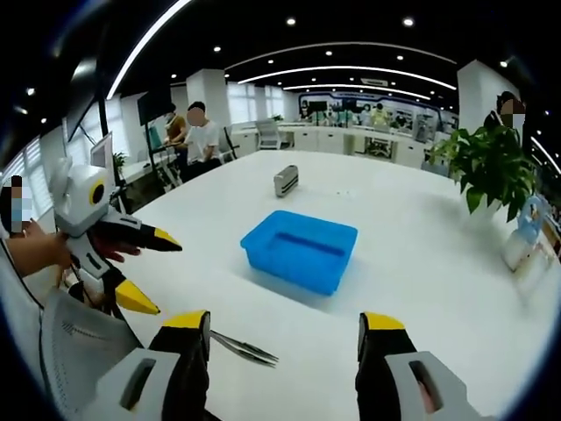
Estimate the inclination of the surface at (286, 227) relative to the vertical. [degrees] 8
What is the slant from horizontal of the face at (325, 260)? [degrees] 1
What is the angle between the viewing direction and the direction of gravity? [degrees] 61
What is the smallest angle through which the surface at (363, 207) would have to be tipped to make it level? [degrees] 0
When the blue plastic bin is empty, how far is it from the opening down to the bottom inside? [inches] 1.9
